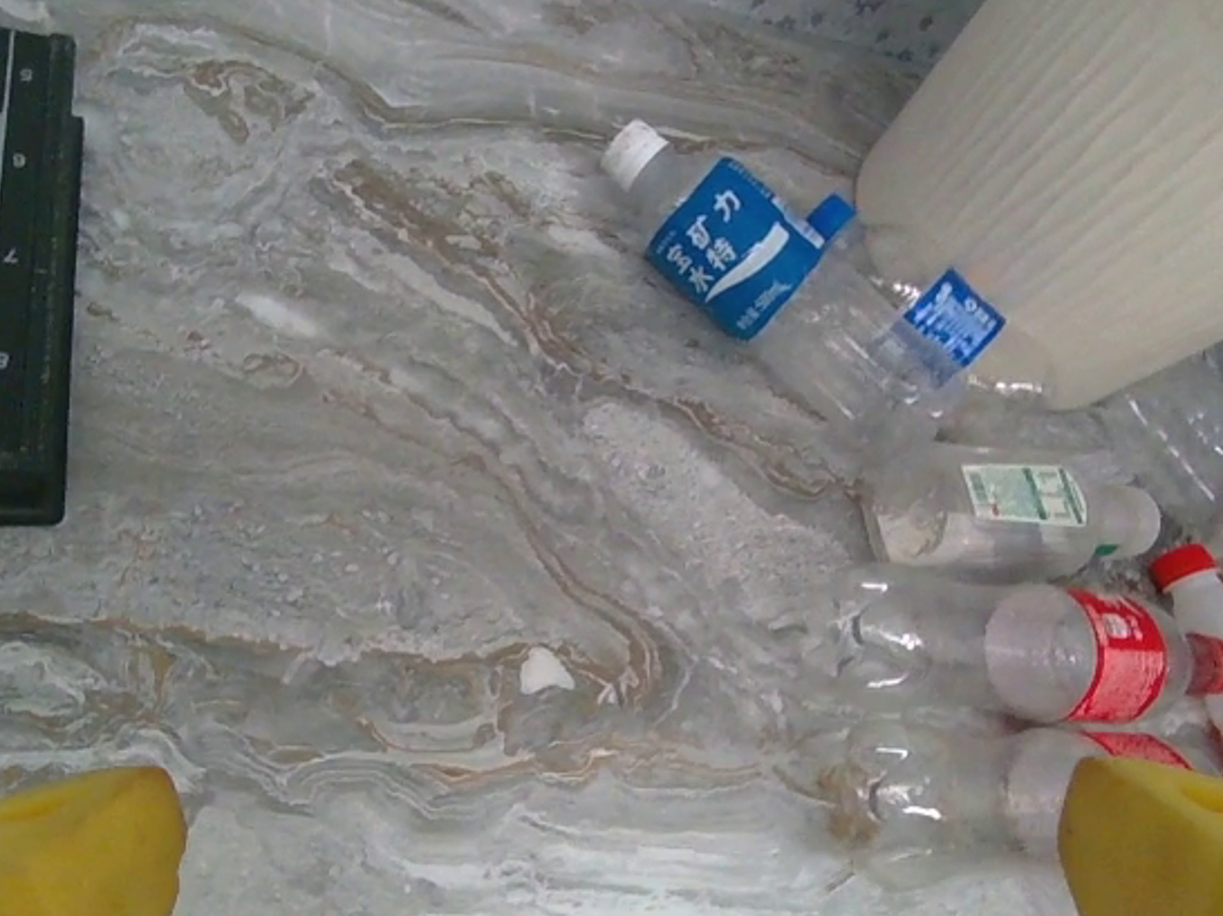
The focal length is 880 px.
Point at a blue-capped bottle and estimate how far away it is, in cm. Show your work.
Location: (865, 346)
Opposite edges: (655, 131), (942, 417)
Apparent size = √((942 − 655)² + (417 − 131)²) = 405 px
Physical size ≈ 20.6 cm
Distance = focal length × physical size / apparent size = 880 × 20.6 / 405 = 44.8 cm
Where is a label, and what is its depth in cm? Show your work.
Location: (735, 251)
Opposite edges: (683, 203), (787, 298)
Apparent size = √((787 − 683)² + (298 − 203)²) = 141 px
Physical size ≈ 6.6 cm
Distance = focal length × physical size / apparent size = 880 × 6.6 / 141 = 41.2 cm
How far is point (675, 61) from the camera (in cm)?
53.8
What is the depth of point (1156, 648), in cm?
39.1
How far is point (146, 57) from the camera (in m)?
0.383
